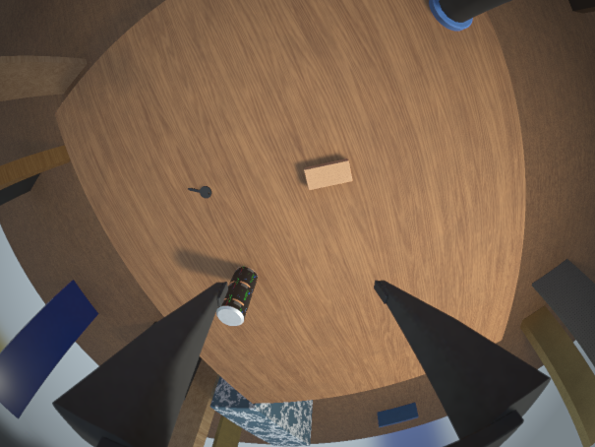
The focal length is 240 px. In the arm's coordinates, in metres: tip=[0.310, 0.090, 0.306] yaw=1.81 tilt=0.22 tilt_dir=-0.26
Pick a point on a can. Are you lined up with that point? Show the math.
Can: at (238, 296)
Spot straight below the gripper: (310, 171)
Gap right in the image ≈ -0.120 m
Gap up in the image ≈ -0.217 m
Image right, in the arm's axes = (cos(yaw), sin(yaw)) = (cos(1.81), sin(1.81)) = (-0.237, 0.972)
Image up, in the arm's axes = (-sin(yaw), cos(yaw)) = (-0.972, -0.237)
Move = gap right · image right + gap up · image up = -0.120 · (-0.237, 0.972) + (-0.217) · (-0.972, -0.237) = (0.239, -0.065) m
Target = tip + move = (0.310, 0.090) + (0.239, -0.065) = (0.549, 0.025) m
Length of the move = √(0.239² + (-0.065)²) = 0.248 m
Lined up (within 0.02 m)? 0.248 ≥ 0.02, so no
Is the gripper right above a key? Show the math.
Key: at (203, 191)
Spot straight below the gripper: (310, 171)
Gap right in the image ≈ -0.205 m
Gap up in the image ≈ -0.048 m
Image right, in the arm's axes = (cos(yaw), sin(yaw)) = (cos(1.81), sin(1.81)) = (-0.237, 0.972)
Image up, in the arm's axes = (-sin(yaw), cos(yaw)) = (-0.972, -0.237)
Move = gap right · image right + gap up · image up = -0.205 · (-0.237, 0.972) + (-0.048) · (-0.972, -0.237) = (0.095, -0.188) m
Target = tip + move = (0.310, 0.090) + (0.095, -0.188) = (0.405, -0.098) m
Length of the move = √(0.095² + (-0.188)²) = 0.211 m
Lined up (within 0.02 m)? 0.211 ≥ 0.02, so no
